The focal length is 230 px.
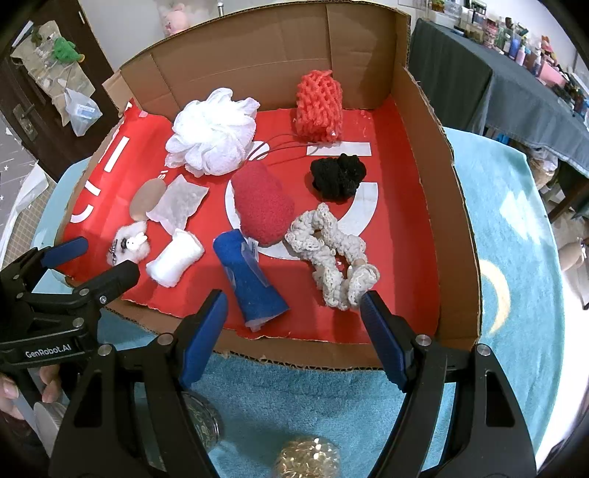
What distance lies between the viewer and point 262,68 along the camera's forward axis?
0.203m

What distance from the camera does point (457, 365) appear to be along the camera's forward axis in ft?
0.181

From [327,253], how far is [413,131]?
0.126 metres

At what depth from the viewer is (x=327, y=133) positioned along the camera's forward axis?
0.198 m

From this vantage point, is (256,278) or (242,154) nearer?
(256,278)

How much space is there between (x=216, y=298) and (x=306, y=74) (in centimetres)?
23.9

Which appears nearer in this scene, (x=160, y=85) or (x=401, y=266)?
(x=401, y=266)

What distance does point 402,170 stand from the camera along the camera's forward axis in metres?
0.175

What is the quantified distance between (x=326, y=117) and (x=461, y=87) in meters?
0.642

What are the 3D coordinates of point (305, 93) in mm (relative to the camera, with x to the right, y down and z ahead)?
(13, -138, 192)

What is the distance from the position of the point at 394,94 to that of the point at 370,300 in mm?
220

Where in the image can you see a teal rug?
(515, 228)

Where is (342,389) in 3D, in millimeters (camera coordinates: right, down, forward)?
(33, 104, 124)

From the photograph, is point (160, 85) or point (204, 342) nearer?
point (204, 342)

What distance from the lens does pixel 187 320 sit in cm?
8.1

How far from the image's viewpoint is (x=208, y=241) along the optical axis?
18.4 centimetres

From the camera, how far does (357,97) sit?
8.74 inches

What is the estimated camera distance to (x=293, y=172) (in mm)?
207
